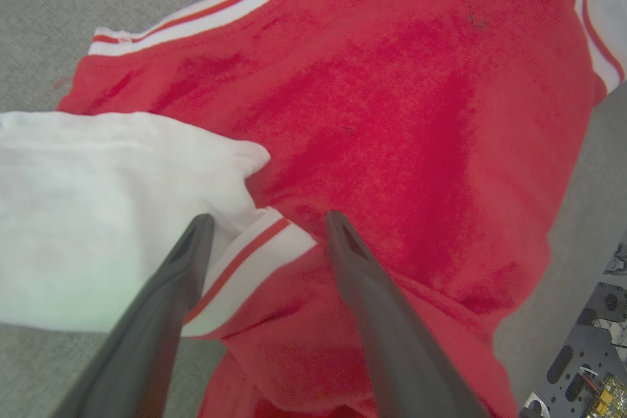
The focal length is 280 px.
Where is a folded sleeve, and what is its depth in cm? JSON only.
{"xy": [58, 204], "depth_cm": 10.3}
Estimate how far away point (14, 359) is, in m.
0.112
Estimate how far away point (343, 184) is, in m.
0.129
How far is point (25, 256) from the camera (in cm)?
9.6
